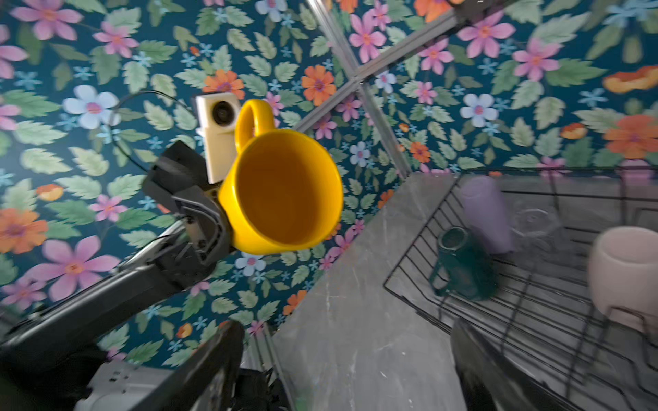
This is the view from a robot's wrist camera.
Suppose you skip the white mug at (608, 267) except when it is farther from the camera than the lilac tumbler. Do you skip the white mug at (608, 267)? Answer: Yes
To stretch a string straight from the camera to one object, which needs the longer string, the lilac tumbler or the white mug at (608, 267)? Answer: The lilac tumbler
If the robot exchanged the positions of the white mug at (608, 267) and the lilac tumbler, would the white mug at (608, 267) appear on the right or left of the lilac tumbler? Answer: Left
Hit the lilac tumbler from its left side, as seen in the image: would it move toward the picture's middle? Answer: No
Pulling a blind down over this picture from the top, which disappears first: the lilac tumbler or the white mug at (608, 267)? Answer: The lilac tumbler
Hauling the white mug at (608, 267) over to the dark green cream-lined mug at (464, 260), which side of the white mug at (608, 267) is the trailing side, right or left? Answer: Right
